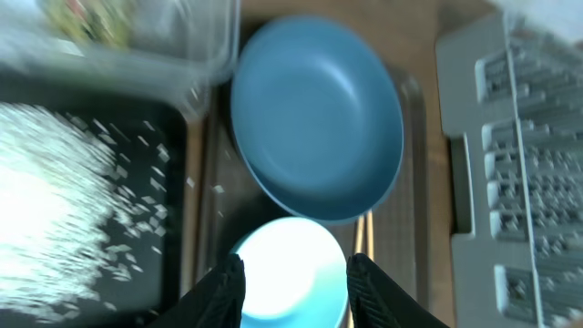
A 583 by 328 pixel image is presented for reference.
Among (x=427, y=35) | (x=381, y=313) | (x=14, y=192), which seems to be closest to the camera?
(x=381, y=313)

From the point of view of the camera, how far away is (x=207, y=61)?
0.597 ft

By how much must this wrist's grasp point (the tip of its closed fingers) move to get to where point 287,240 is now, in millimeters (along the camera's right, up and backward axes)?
(-5, -40, -193)

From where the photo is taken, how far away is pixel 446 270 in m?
0.43

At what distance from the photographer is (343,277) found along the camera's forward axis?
0.28 m

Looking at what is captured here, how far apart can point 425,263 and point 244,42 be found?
35.6 cm

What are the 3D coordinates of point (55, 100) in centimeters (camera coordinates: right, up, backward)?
(-17.0, 4.6, -20.8)

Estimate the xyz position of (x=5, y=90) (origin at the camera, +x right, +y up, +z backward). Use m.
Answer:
(-0.189, 0.049, -0.192)

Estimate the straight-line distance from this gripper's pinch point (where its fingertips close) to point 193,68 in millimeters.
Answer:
132

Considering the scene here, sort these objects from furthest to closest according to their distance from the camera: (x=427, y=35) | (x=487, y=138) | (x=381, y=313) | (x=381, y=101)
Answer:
(x=427, y=35), (x=487, y=138), (x=381, y=101), (x=381, y=313)

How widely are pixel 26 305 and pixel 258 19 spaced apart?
0.31 metres

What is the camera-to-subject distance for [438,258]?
1.385 feet

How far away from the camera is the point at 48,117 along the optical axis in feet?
0.70

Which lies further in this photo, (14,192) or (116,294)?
(116,294)

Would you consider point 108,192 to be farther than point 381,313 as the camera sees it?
Yes

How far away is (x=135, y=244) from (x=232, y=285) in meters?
0.19

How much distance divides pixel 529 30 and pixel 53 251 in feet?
2.11

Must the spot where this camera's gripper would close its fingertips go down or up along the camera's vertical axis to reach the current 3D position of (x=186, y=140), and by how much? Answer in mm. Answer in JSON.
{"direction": "up", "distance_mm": 53}

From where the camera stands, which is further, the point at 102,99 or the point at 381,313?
the point at 102,99

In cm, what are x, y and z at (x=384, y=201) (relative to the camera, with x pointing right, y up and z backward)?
(11.7, -4.7, -37.8)

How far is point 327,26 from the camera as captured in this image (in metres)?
0.30

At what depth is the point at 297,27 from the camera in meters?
0.29

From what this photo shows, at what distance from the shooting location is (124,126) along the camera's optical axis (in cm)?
24.0

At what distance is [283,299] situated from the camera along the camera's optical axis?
0.29 metres

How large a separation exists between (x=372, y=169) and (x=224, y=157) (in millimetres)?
165

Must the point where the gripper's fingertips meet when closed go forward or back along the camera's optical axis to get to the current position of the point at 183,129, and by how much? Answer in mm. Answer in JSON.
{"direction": "forward", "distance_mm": 137}

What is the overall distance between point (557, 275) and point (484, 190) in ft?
0.64
